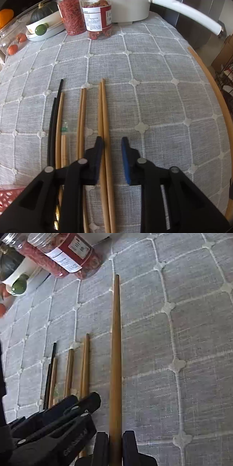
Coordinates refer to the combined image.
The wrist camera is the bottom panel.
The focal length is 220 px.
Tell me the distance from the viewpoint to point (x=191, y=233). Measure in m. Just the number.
0.261
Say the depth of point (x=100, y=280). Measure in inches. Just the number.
13.4
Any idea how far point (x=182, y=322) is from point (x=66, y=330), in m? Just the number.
0.187
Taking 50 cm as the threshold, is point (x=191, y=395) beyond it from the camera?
no
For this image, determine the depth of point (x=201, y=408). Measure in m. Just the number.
0.177
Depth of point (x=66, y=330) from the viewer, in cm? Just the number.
34.1
